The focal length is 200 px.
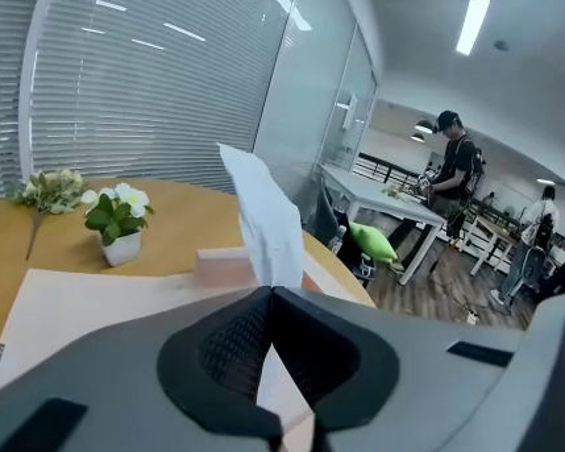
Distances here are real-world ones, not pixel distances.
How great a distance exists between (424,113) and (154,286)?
509.4 cm

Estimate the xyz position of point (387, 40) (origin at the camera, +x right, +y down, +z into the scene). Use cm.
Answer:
(216.1, -349.6, 261.0)

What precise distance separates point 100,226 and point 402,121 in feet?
20.348

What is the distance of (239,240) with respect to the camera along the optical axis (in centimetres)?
52.3

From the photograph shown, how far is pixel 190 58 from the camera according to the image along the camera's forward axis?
0.596 metres

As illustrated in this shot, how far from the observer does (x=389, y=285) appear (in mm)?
1847

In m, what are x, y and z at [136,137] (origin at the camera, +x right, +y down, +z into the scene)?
(-0.572, -0.329, 0.607)

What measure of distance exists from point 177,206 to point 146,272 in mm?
291

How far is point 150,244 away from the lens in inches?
15.28

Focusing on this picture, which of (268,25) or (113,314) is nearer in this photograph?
(113,314)

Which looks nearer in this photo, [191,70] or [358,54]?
[191,70]

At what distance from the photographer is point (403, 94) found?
3285mm

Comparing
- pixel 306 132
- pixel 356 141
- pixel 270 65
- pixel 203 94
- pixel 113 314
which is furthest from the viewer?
pixel 356 141

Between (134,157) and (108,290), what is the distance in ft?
2.052

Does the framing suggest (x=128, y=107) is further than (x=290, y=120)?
No

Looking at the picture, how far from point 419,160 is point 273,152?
5.621 metres

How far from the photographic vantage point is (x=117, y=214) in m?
0.244

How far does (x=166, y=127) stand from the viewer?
69.2 centimetres

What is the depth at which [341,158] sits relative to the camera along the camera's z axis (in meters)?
3.081

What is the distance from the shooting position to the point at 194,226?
20.05 inches

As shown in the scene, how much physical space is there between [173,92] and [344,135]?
256.0cm

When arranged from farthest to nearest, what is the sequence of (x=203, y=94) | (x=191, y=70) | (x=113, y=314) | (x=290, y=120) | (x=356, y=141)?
1. (x=356, y=141)
2. (x=290, y=120)
3. (x=203, y=94)
4. (x=191, y=70)
5. (x=113, y=314)

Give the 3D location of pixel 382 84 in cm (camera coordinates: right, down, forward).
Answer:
(223.7, -294.8, 339.1)
